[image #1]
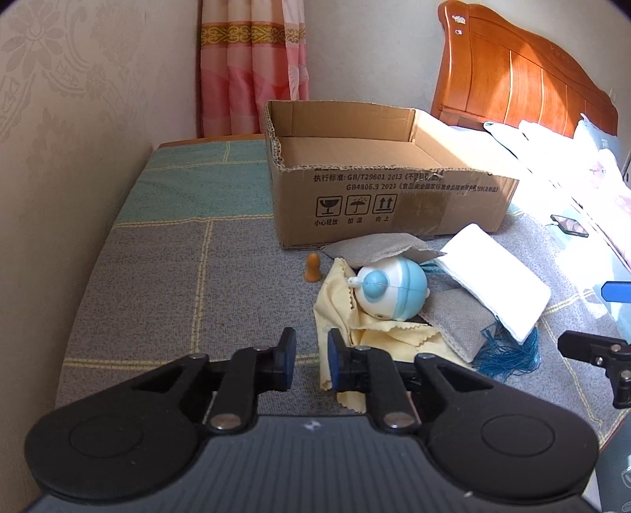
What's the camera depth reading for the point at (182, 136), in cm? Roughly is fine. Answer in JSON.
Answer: {"answer_cm": 58}
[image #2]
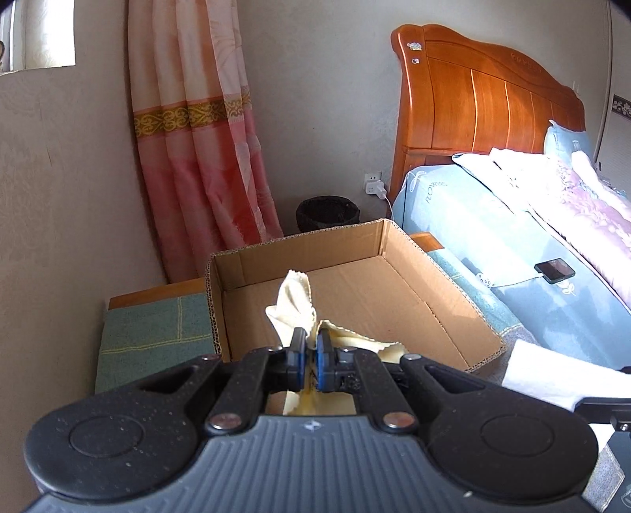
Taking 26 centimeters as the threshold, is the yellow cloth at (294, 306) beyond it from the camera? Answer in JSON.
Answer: {"answer": false}
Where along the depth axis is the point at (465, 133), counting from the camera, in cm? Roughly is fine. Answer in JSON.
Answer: {"answer_cm": 106}
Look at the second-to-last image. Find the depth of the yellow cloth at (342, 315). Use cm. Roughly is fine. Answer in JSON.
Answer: {"answer_cm": 19}
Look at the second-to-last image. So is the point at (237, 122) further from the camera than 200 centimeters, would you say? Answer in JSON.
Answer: {"answer": false}
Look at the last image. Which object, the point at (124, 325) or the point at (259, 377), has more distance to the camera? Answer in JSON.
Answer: {"answer": "point at (124, 325)"}
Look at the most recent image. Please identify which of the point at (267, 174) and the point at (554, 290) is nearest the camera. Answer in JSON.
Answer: {"answer": "point at (554, 290)"}
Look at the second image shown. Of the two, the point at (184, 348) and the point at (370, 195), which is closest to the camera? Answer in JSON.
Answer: {"answer": "point at (184, 348)"}
